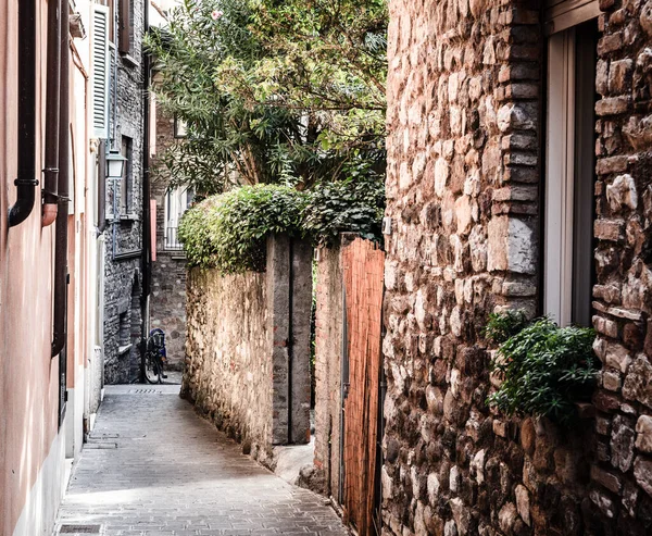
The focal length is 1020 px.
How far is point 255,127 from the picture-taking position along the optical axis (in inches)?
728

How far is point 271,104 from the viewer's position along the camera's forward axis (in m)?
12.9

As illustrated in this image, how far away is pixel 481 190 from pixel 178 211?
85.4 feet

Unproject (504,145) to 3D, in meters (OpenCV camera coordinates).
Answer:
(0.81, -0.56, 4.65)

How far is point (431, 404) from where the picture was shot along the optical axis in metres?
5.89

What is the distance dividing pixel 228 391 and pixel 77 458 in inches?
117

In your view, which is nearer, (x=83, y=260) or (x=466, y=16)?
(x=466, y=16)

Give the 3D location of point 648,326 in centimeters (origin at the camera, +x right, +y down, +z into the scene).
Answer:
(105, 19, 333)

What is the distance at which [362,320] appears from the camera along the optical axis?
8188 mm

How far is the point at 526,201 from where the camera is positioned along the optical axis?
15.0 feet

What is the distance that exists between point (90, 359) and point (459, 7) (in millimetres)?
10024

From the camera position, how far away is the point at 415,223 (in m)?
6.32

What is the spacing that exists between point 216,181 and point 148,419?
6121 millimetres

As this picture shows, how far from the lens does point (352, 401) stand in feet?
27.8

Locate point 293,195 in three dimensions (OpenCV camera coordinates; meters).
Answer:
(-0.37, -0.83, 11.64)

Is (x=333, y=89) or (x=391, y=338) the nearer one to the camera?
(x=391, y=338)

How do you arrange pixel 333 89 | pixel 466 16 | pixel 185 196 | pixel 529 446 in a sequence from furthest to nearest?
pixel 185 196
pixel 333 89
pixel 466 16
pixel 529 446

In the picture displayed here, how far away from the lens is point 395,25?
6.92m

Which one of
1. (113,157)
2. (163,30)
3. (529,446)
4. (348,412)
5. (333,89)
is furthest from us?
(163,30)

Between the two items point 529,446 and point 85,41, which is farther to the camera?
point 85,41

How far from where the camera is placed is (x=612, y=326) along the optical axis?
358cm

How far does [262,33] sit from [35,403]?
714cm

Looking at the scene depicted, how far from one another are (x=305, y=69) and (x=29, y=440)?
7.42 metres
